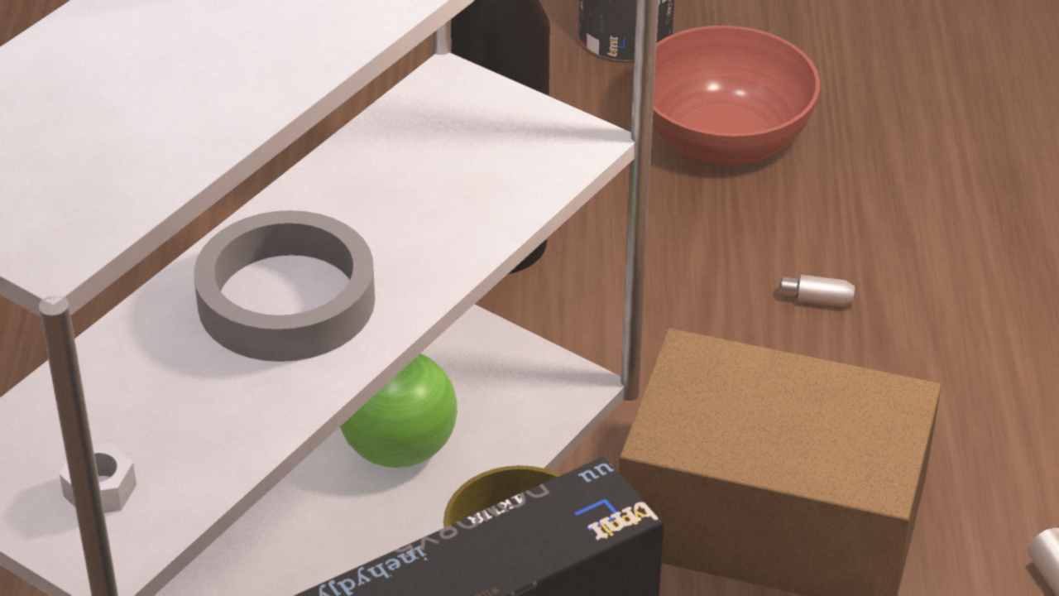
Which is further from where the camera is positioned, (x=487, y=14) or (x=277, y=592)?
(x=487, y=14)

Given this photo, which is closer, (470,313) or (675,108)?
(470,313)

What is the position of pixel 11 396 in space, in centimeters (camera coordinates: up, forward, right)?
(-5.2, 124.9, -27.4)

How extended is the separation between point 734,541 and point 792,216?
352 millimetres

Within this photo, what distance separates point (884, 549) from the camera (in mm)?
1385

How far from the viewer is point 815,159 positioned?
68.70 inches

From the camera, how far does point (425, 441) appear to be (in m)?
1.457

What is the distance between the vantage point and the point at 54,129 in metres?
1.089

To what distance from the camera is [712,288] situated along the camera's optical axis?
5.376 ft

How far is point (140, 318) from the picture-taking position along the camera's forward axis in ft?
4.248

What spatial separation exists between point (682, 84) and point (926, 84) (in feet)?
0.632

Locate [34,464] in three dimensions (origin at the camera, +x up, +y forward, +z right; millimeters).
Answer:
(-86, 1212, -254)

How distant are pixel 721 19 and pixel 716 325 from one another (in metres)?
0.359

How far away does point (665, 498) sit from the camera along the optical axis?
4.628 ft

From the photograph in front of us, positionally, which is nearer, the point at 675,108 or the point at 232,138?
the point at 232,138

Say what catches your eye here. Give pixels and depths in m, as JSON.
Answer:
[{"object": "plug", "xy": [818, 290], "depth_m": 1.614}, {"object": "bowl", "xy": [731, 93], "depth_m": 1.787}]

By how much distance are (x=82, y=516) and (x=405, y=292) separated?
28.8 centimetres

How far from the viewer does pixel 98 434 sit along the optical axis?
1229 millimetres
